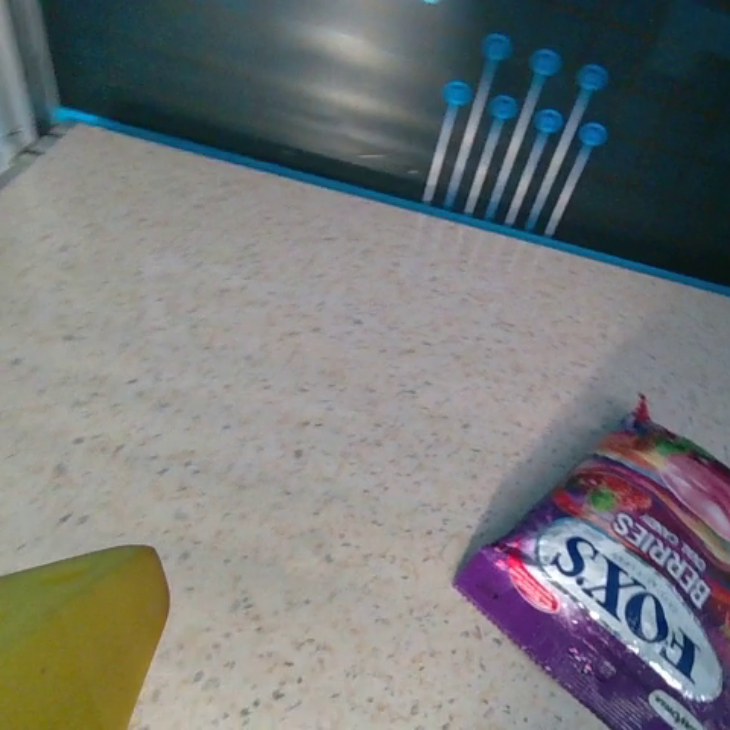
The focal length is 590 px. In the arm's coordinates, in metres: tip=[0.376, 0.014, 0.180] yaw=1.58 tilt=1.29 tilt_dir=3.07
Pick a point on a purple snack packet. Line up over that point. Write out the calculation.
Purple snack packet: pixel (619, 584)
Spot straight below the gripper: below the picture
Offset right in the picture ≈ 0.112 m
Offset up in the picture ≈ 0.078 m
Picture right, in the arm's axes = (cos(yaw), sin(yaw)) = (cos(1.58), sin(1.58)) = (-0.009, 1.000)
Picture up, in the arm's axes = (-sin(yaw), cos(yaw)) = (-1.000, -0.009)
Move = offset right × picture right + offset up × picture up = 0.112 × (-0.009, 1.000) + 0.078 × (-1.000, -0.009) = (-0.079, 0.111) m
Target = tip + move = (0.376, 0.014) + (-0.079, 0.111) = (0.297, 0.125) m
Length of the move = √((-0.079)² + 0.111²) = 0.136 m
Already lined up (within 0.02 m)? 0.136 ≥ 0.02, so no
